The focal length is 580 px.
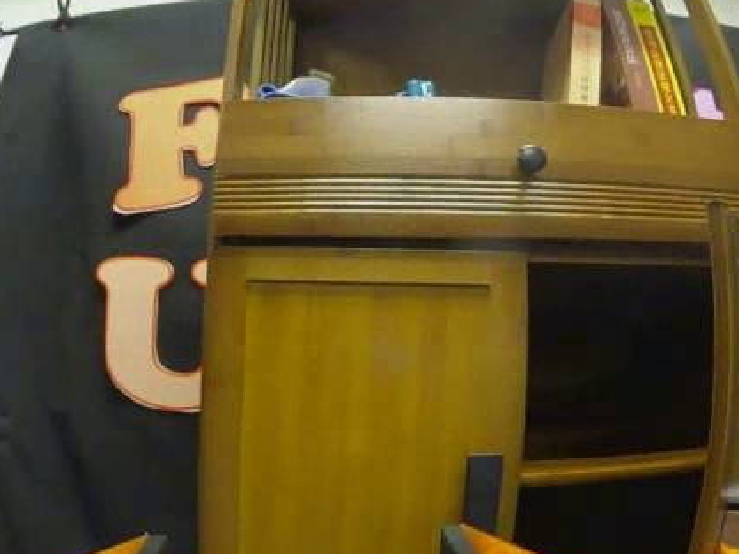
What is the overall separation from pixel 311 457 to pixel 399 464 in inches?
3.07

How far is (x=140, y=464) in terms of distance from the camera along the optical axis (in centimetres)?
101.4

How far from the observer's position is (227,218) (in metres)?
0.497

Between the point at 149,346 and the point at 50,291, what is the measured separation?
0.263m

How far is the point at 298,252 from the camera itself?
49.4 centimetres

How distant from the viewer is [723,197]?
49.5 centimetres

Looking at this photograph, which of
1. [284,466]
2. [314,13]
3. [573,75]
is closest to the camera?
[284,466]

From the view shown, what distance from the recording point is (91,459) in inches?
40.06

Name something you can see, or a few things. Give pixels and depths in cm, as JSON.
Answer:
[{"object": "dark upright handle", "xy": [482, 492], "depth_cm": 44.6}, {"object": "brown wooden double-door shoe cabinet", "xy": [490, 169], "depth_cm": 50.6}]

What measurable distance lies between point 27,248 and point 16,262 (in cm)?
4.3

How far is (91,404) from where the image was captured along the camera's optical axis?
1026mm

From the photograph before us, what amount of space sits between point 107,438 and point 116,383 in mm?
137

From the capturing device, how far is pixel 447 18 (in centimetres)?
94.2

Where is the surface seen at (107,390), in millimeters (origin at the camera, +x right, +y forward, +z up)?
(-520, 1027, -260)

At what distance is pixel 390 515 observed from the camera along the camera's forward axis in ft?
1.526

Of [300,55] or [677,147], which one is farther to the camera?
[300,55]

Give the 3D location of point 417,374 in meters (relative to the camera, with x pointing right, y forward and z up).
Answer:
(0.043, 0.483, -0.095)

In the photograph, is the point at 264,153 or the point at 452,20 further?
the point at 452,20
